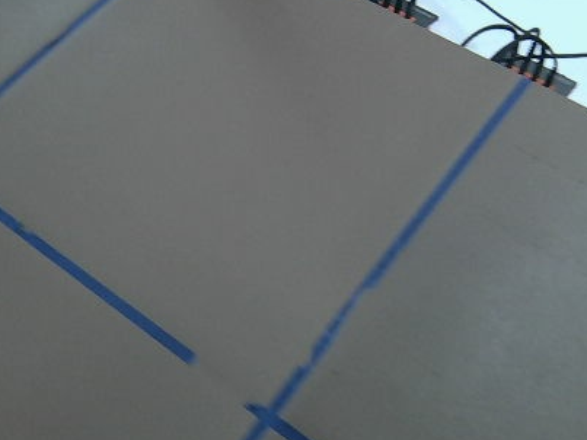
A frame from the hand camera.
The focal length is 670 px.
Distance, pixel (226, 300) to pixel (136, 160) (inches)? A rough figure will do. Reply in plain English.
The distance from pixel (226, 300) to pixel (136, 160) is 6 inches.
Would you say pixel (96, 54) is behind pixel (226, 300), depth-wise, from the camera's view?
Yep
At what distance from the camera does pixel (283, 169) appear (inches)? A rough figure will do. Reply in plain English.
In this image, the depth of pixel (283, 169) is roughly 24 inches.
